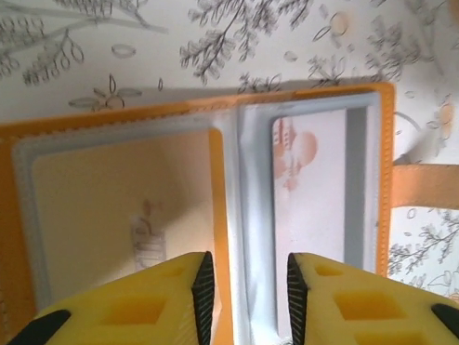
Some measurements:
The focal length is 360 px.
- If the gripper moves 3 cm in the direction it points, is it still short of the card holder at column 80, row 201, or not? (yes/no)
- no
- How far does the card holder at column 80, row 201 sit to either side of the jaws?
- 4.6 cm left
